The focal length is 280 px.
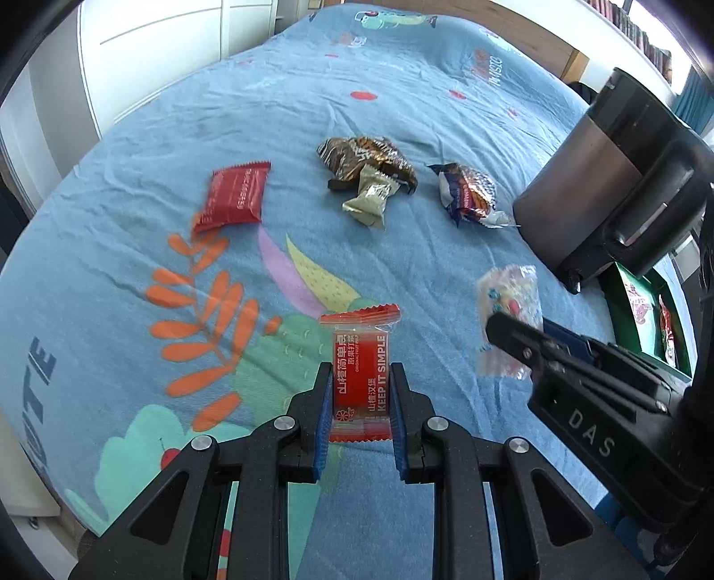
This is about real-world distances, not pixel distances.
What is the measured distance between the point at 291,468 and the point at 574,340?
0.155 meters

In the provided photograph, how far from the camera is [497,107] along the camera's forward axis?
1.699 feet

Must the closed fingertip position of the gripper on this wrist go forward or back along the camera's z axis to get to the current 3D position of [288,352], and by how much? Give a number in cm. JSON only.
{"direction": "forward", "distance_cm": 3.2}

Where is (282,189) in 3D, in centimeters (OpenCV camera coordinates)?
(-6.6, -9.8, 22.0)

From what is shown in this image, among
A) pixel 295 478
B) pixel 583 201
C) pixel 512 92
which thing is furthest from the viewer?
pixel 512 92

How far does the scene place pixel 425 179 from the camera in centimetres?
26.0

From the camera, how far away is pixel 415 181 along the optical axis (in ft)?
0.773

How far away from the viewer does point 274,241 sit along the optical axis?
0.195 m

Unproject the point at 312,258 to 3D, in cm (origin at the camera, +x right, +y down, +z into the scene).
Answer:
(-3.3, -3.1, 19.4)

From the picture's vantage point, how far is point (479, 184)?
22.6 centimetres

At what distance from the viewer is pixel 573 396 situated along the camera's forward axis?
64 mm

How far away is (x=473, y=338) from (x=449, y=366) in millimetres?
30

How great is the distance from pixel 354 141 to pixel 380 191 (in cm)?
7.9

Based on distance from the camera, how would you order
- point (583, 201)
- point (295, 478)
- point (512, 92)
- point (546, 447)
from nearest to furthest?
1. point (295, 478)
2. point (546, 447)
3. point (583, 201)
4. point (512, 92)

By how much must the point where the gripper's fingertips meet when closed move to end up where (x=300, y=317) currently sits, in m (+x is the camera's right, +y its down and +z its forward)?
(-0.037, -0.024, 0.044)

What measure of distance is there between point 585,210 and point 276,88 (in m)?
0.477

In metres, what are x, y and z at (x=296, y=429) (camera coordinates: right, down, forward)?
(-0.019, 0.038, 0.074)

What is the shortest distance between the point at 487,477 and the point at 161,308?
204 mm

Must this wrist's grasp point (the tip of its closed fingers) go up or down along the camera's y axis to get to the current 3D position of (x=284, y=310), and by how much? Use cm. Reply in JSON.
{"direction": "up", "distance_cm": 2.9}

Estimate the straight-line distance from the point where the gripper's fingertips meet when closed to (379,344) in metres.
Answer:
0.026

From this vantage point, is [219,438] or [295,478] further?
[219,438]

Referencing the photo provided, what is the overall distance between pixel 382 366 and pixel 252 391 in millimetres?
85

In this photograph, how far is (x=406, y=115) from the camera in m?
0.331

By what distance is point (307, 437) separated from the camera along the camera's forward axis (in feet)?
0.237

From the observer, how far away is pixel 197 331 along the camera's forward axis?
0.509 feet

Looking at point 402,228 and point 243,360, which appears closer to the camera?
point 243,360
